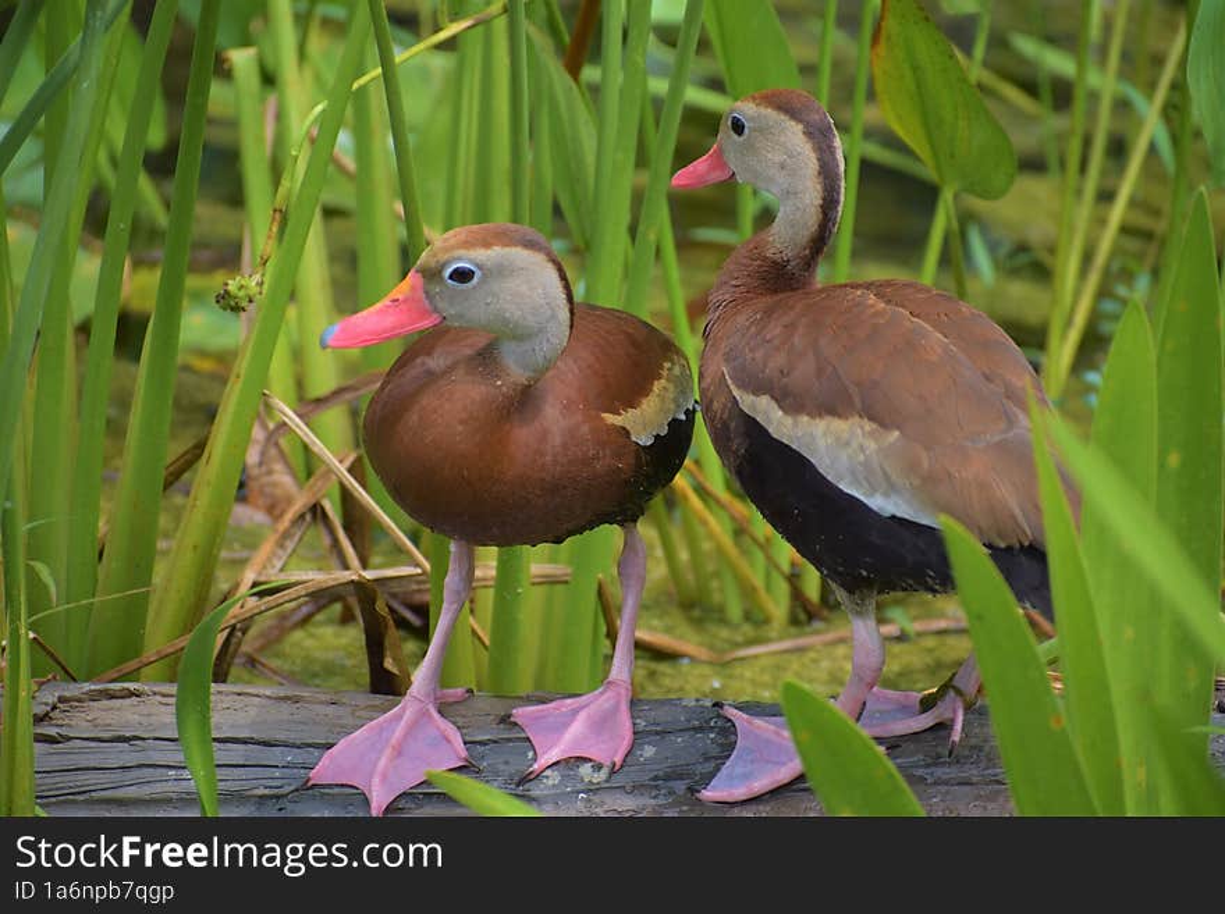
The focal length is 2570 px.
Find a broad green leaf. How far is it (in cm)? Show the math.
Position in the image: (1110, 552)
Edge pixels: (1126, 310), (1131, 811)
Size in the image = √((1131 − 1126)² + (811 − 310)²) = 501 px
True size ≈ 21.9 cm
Depth = focal length × true size / size in the image = 2570 × 21.9 / 501 = 112.3 cm
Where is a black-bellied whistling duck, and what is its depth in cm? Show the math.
Position in the image: (856, 423)
Edge pixels: (778, 89), (951, 740)
Size in the image = √((951 − 778)² + (740 − 89)²) = 674 px
True size ≈ 35.6 cm
Depth = focal length × true size / size in the image = 2570 × 35.6 / 674 = 135.7 cm
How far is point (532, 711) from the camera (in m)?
1.457
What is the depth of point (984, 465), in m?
1.293
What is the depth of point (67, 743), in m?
1.419
